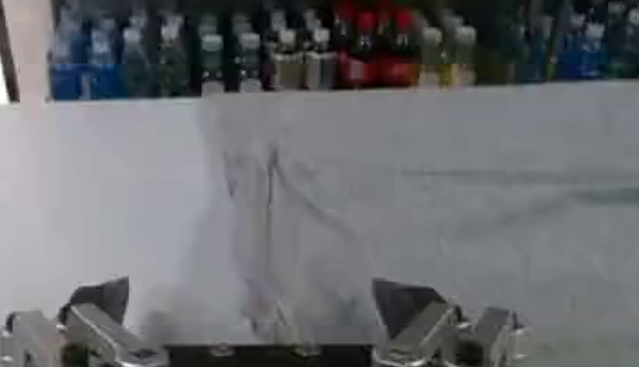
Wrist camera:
What distance separates the grey shirt at (489, 229) from the camera, in centimetres? Just the number.

29.3

quick q: the surface at (423, 68) under 190 centimetres from the cam?

yes

Need to know the nearer one: the surface at (342, 324) or the surface at (275, 39).

surface at (342, 324)

The surface at (60, 284) or the surface at (309, 88): which one is nearer the camera?

surface at (60, 284)

